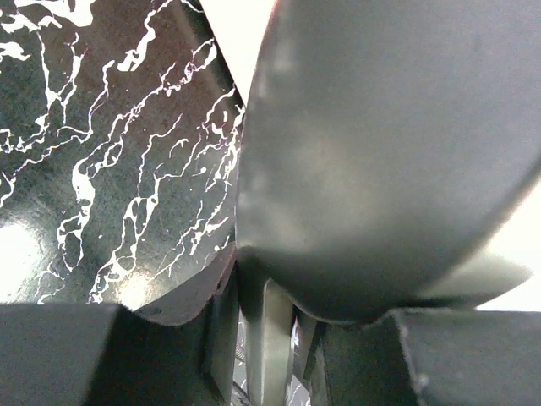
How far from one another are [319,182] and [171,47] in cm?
30.4

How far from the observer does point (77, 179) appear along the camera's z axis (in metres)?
0.26

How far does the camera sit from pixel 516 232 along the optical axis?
0.04 metres

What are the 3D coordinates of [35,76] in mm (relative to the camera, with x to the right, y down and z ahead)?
(-169, -92, 233)

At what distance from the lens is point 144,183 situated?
304 mm

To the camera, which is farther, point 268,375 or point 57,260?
point 57,260

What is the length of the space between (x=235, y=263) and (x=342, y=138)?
6.4 cm

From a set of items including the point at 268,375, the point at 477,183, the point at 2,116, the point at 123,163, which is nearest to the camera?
the point at 477,183

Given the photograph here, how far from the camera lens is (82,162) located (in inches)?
10.30

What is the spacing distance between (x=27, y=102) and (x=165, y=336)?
0.26 meters

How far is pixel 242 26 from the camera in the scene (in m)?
0.34

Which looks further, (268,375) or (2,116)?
(2,116)

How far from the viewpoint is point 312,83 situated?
6.8 cm

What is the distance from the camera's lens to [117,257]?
11.44 inches

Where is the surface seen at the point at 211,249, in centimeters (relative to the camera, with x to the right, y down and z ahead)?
(-6.8, 4.8, 37.2)

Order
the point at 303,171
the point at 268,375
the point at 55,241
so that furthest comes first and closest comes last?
the point at 55,241, the point at 268,375, the point at 303,171

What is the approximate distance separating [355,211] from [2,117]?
10.31 inches

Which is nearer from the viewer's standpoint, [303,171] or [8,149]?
[303,171]

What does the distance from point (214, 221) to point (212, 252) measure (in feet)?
0.12

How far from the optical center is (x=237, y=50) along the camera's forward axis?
1.117 feet

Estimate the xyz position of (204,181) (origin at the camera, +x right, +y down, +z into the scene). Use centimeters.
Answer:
(-7.3, -2.7, 35.6)

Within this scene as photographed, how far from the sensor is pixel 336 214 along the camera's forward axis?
2.51 inches

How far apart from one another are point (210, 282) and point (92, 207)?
22.1 cm
